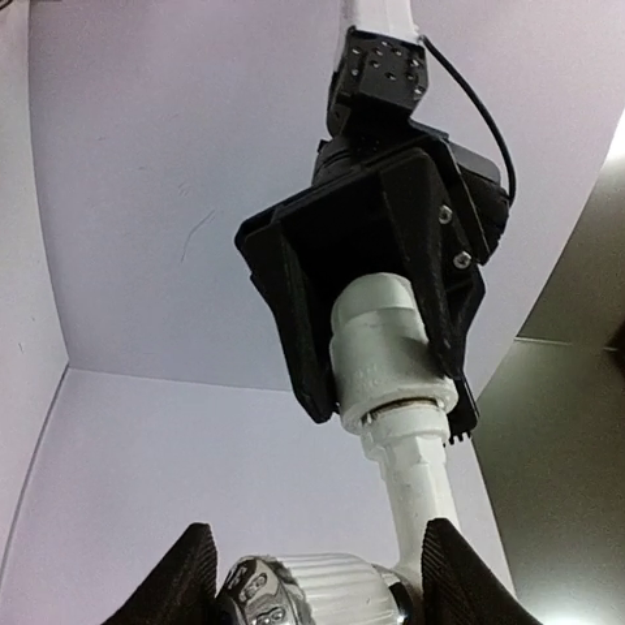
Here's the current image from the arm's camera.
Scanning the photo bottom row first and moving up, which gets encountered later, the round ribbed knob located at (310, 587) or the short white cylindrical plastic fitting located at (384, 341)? the short white cylindrical plastic fitting
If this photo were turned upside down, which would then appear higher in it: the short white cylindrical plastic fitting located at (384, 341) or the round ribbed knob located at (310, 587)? the round ribbed knob
